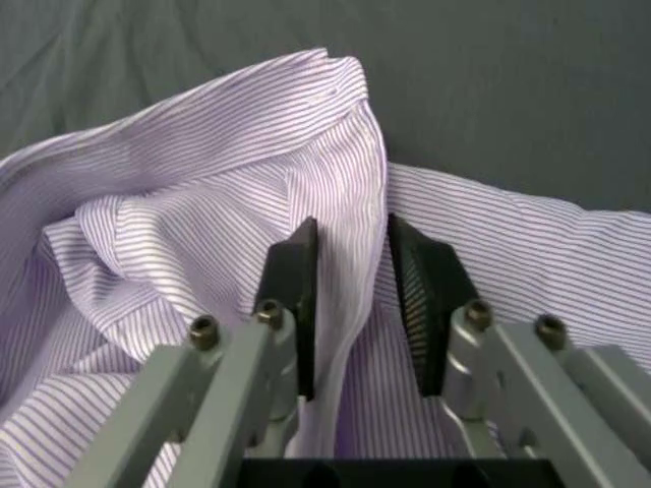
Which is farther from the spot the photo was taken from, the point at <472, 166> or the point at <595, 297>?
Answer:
The point at <472, 166>.
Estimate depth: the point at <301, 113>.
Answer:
Roughly 6.3 inches.
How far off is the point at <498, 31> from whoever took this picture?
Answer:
Roughly 8.4 inches.
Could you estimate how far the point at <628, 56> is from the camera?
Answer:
Roughly 7.7 inches.
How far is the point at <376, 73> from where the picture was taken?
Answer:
Roughly 8.4 inches.
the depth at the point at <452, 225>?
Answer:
Roughly 6.0 inches.
